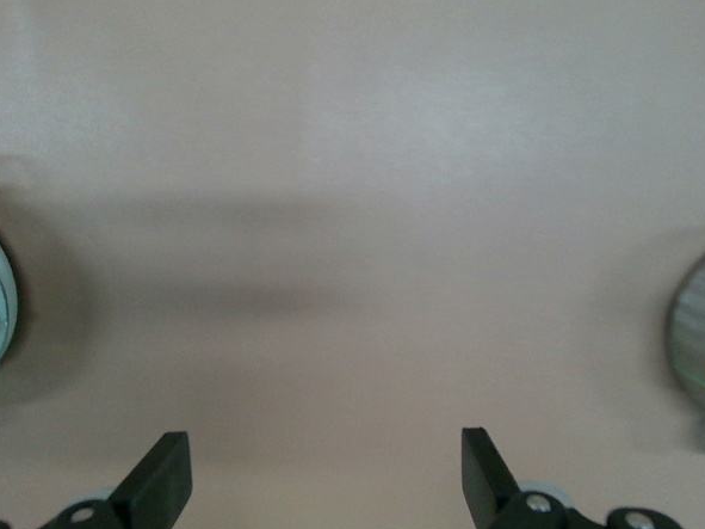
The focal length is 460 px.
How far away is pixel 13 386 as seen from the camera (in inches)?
21.60

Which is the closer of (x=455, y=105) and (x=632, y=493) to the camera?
(x=455, y=105)

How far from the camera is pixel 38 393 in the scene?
1.806 ft

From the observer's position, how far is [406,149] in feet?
1.564

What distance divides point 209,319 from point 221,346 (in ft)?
0.115

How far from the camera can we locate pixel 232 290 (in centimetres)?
51.6

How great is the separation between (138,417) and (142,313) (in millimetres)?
133

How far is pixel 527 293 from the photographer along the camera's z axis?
50.8 cm

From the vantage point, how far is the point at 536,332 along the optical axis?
0.518 meters

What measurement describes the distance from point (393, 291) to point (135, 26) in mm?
376

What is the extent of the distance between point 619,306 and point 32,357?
67.7 centimetres

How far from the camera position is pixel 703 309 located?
46.5 cm

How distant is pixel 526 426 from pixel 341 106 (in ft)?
1.386

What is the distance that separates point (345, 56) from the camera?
45.8cm

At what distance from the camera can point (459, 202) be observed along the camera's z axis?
1.598ft

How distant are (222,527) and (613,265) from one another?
1.870ft

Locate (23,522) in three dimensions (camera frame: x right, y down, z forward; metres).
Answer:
(-0.422, 0.331, 0.592)

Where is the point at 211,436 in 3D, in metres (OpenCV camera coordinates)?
(-0.170, 0.208, 0.557)

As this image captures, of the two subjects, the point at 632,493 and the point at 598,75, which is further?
the point at 632,493

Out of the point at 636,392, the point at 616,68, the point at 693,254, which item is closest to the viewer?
the point at 616,68

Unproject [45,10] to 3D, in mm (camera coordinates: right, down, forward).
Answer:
(-302, -250, 456)

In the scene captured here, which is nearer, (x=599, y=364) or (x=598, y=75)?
(x=598, y=75)

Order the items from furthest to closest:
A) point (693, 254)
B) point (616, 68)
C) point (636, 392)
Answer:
point (636, 392), point (693, 254), point (616, 68)
